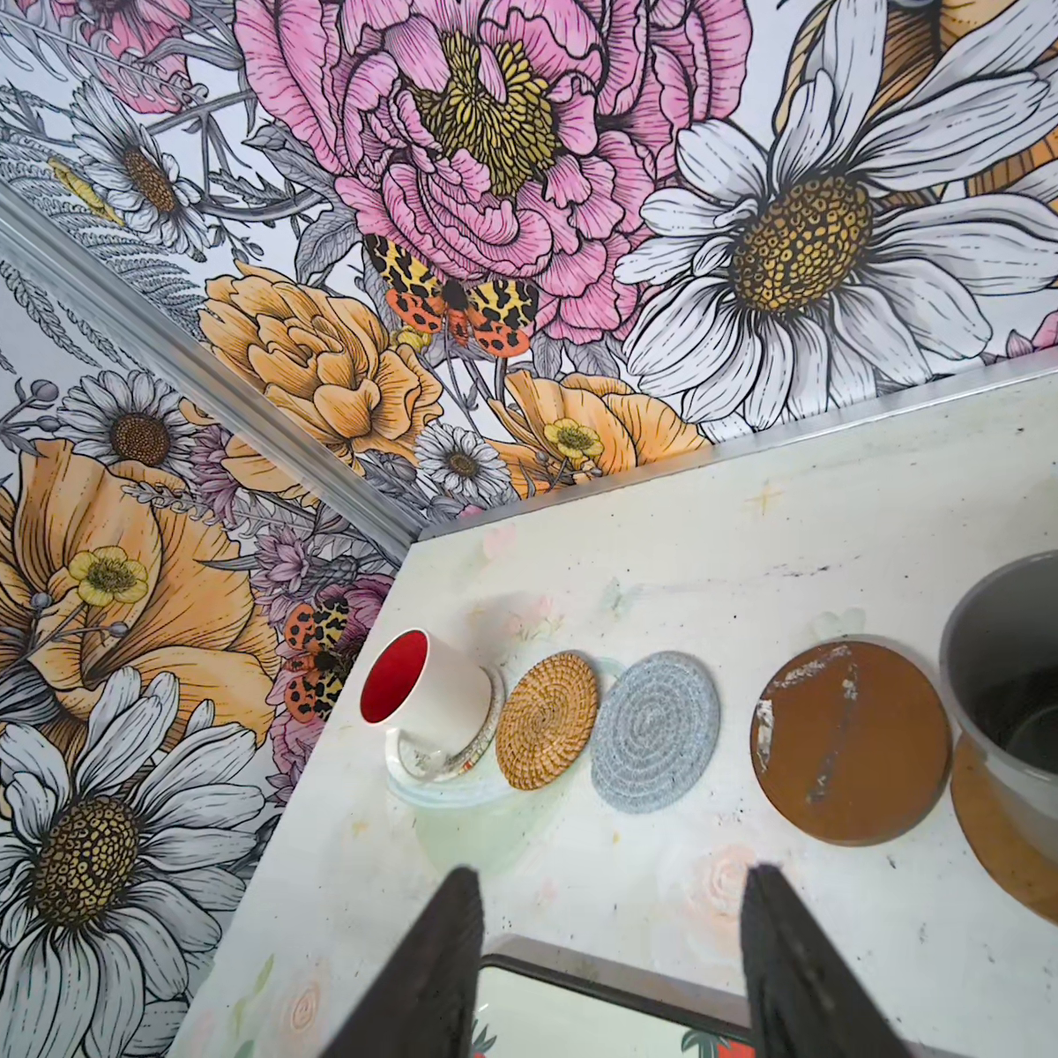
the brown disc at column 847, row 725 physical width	11 centimetres.
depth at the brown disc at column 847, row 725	34 centimetres.
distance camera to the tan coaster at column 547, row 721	48 centimetres.
